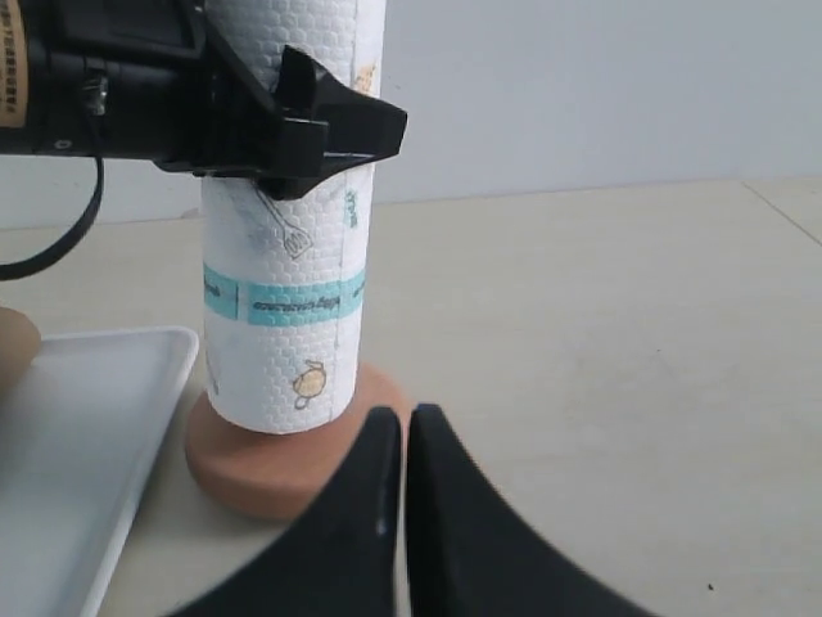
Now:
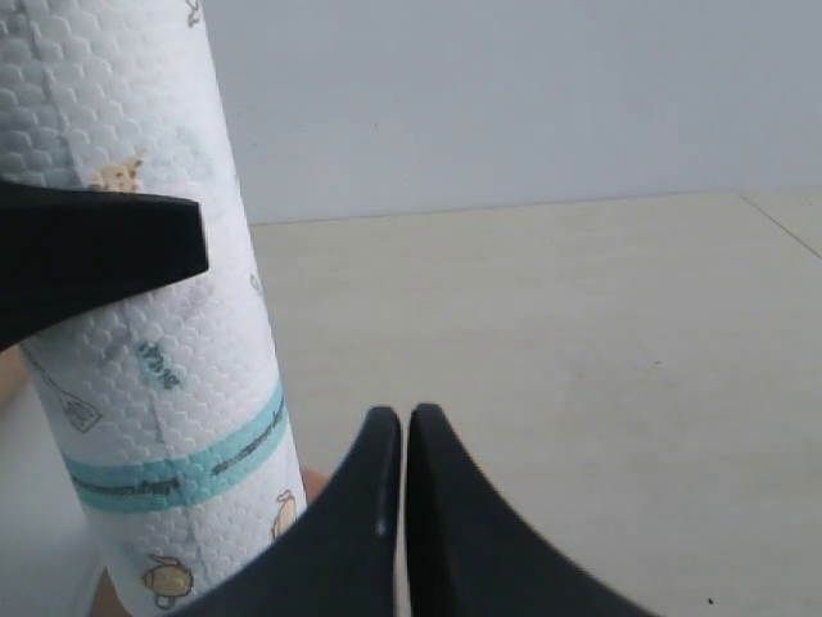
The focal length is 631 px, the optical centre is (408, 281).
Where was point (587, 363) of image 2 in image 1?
[588, 350]
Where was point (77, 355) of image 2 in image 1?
moved
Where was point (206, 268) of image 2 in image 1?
moved
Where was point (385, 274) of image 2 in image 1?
[386, 262]
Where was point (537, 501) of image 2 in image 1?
[538, 488]
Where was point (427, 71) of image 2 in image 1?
[428, 57]
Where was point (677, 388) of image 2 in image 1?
[678, 376]
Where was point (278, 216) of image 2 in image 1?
hidden
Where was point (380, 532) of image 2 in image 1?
on the gripper
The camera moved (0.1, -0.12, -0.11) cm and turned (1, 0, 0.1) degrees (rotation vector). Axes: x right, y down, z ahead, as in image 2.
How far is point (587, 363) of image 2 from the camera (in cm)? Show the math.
In image 1: (588, 350)
Lens distortion: small
With the camera's turn undone = (588, 350) rotated by (-1, 0, -0.1) degrees = (589, 361)
Parallax in x = 589 - 587 = 2 px, too small to triangulate
Estimated depth ~ 44.6 cm
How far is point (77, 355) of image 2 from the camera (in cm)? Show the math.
In image 1: it moved, so can't triangulate
Estimated depth ~ 13.4 cm
